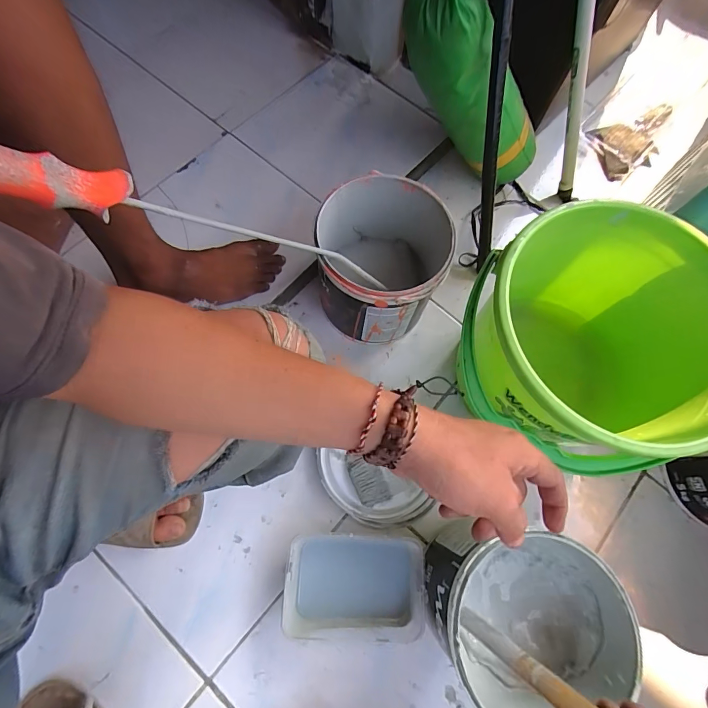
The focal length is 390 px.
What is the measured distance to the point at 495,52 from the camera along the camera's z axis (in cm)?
53.1

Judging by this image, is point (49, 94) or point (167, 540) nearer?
point (49, 94)

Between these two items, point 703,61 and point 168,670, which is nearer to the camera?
point 168,670

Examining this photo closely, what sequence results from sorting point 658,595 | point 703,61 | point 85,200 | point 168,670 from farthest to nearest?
point 703,61, point 658,595, point 168,670, point 85,200

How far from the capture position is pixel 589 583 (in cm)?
42.9

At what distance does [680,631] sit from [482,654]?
1.083ft

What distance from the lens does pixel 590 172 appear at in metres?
0.834

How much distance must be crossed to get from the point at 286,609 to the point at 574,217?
0.576m

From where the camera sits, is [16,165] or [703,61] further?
[703,61]

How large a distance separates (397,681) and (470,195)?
0.790 metres

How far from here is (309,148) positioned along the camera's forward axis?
89.7 centimetres

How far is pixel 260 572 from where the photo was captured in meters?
0.530

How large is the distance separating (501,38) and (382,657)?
2.710 feet

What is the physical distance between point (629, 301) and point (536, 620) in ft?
1.425

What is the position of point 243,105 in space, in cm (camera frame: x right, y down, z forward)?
(-28.2, -63.9, 100.7)

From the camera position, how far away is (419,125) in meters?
0.769

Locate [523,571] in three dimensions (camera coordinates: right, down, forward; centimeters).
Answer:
(19.8, 25.3, 45.3)

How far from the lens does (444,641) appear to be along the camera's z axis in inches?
16.66

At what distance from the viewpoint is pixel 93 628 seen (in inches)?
20.09

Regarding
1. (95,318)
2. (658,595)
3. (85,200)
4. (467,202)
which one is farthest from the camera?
(467,202)

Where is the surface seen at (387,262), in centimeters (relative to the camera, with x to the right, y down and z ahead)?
(5.9, -16.2, 68.6)

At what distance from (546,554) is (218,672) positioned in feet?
1.394

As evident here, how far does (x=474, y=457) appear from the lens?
0.219 metres
